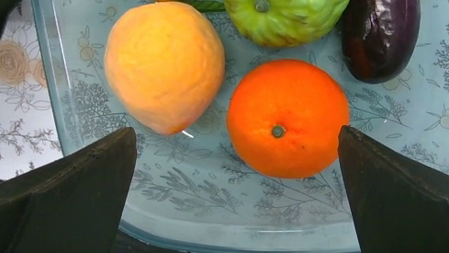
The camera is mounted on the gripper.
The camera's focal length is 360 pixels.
Measuring the gap starting at the purple eggplant and ending at the gripper, which direction would the ruler point, from the camera's view, left or right? -> left
One statement says the purple eggplant is right of the image centre; another says it is left. Which should be rejected, the first or the second? -> the second
